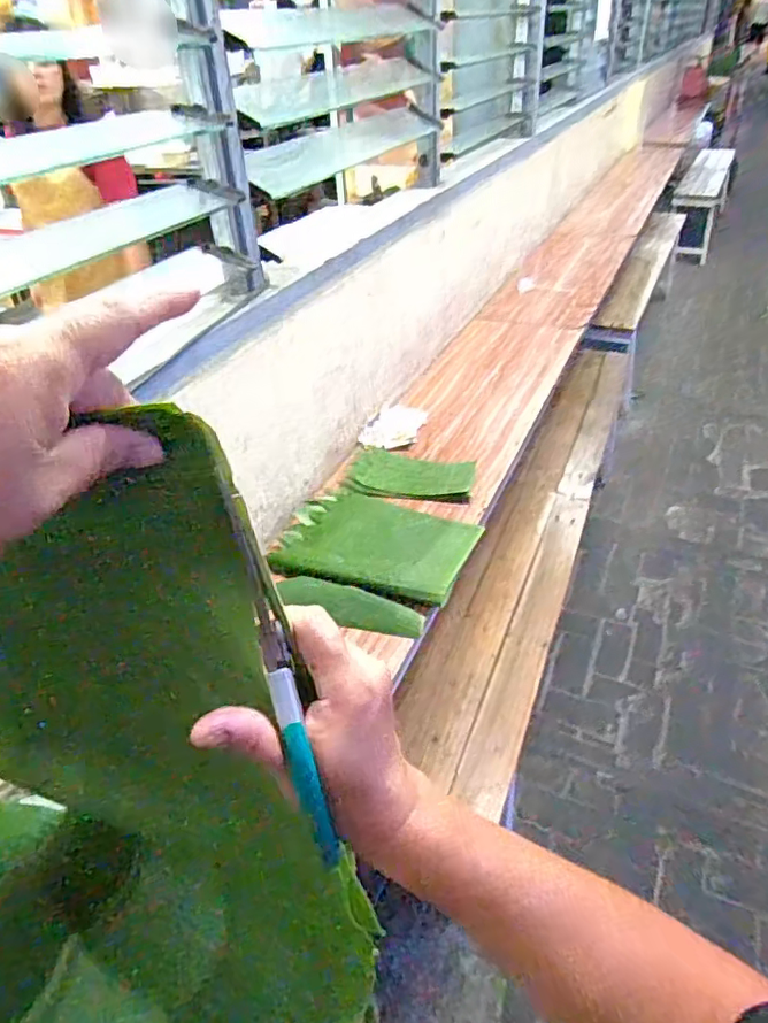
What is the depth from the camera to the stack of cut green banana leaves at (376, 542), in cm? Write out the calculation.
Edge pixels: (286, 532), (461, 571)
Physical size parallel to the image plane ≈ 29.6 cm
Apparent size = sqrt((461 - 286)^2 + (571 - 532)^2) = 179 px
Focal length ≈ 650 px
Depth = focal length * physical size / apparent size = 650 * 29.6 / 179 = 107.5 cm
